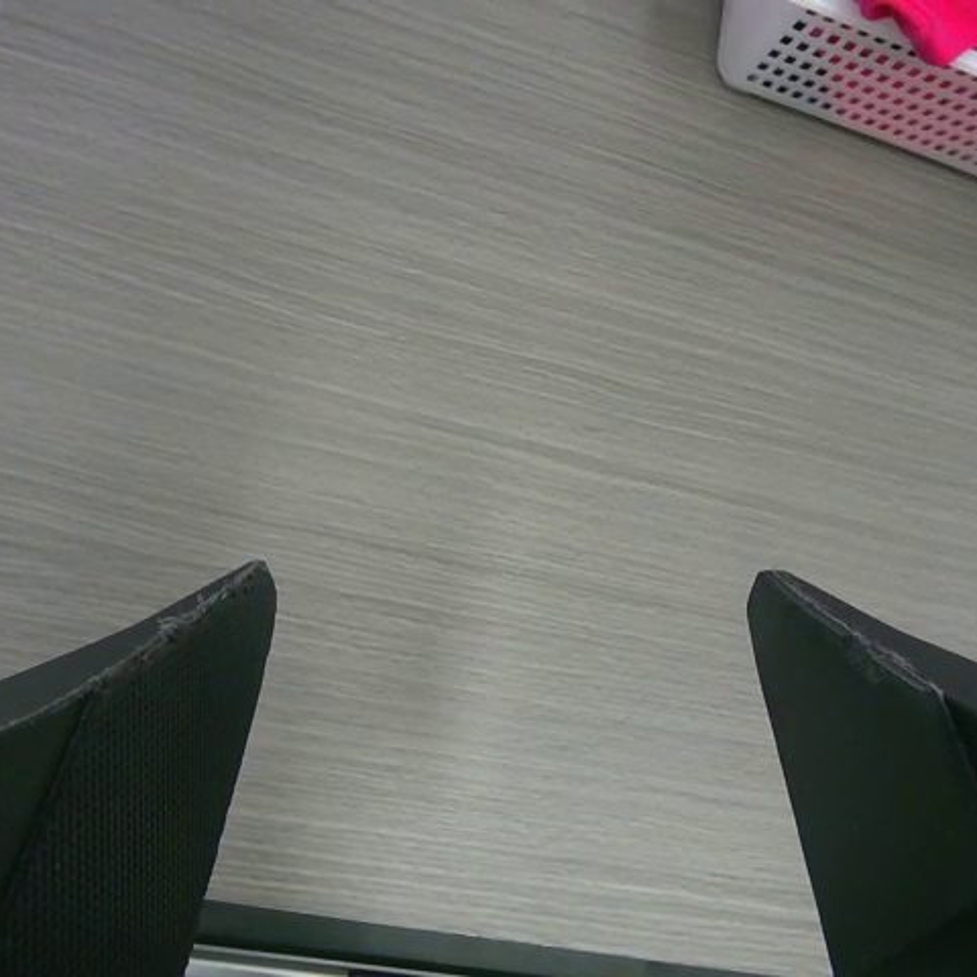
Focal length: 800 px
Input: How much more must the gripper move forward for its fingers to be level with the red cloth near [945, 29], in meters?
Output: 0.344
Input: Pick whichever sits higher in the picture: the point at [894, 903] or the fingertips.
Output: the fingertips
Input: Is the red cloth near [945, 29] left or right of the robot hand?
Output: right
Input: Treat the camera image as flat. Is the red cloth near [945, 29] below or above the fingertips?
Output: above
